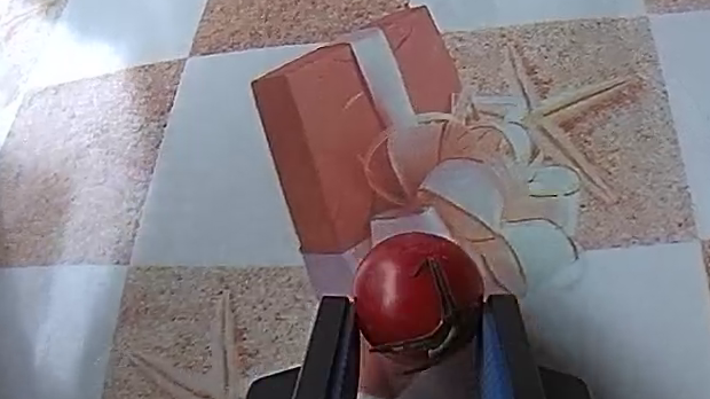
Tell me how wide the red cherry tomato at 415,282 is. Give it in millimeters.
Maybe 22 millimeters.

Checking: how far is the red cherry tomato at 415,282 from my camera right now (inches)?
Depth: 4.5 inches.

